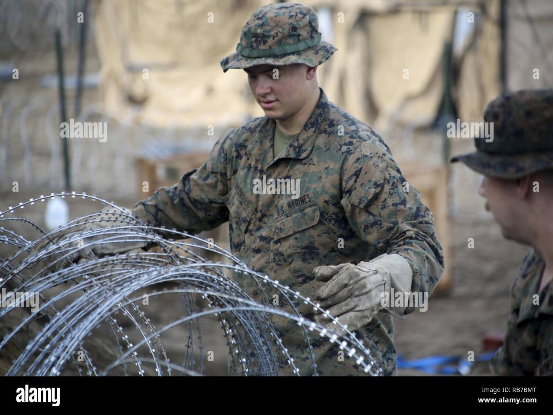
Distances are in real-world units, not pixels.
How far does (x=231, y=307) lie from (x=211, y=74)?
1419 centimetres

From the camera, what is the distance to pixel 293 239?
3.13 metres

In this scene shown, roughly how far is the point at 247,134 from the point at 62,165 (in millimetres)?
10155

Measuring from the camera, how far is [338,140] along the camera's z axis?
312 cm

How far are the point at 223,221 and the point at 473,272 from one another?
20.1 ft

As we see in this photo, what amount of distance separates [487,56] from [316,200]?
1271 cm

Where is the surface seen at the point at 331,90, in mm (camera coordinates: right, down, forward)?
(1159, -2488, 14993)

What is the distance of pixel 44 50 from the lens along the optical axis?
2250 cm

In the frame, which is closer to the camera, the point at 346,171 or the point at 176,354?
the point at 346,171

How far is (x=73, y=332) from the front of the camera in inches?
92.0

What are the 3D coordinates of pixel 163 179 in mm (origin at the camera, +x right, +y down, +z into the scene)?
(-1324, -332, 8265)

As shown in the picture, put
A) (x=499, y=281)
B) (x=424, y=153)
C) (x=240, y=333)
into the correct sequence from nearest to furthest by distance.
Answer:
(x=240, y=333), (x=499, y=281), (x=424, y=153)

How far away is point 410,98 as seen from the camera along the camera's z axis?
15.7 meters

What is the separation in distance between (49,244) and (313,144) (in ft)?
4.00

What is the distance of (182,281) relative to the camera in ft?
9.41

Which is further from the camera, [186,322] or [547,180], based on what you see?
[186,322]

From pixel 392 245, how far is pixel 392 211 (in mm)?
139

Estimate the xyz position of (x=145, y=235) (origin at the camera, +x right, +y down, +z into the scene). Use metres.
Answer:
(-0.46, 0.10, 2.51)

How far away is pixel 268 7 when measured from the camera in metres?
3.15

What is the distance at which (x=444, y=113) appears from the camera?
1576 centimetres

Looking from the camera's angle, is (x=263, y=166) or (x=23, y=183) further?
(x=23, y=183)

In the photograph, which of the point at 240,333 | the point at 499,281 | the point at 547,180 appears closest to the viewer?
the point at 547,180

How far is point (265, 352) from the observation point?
107 inches
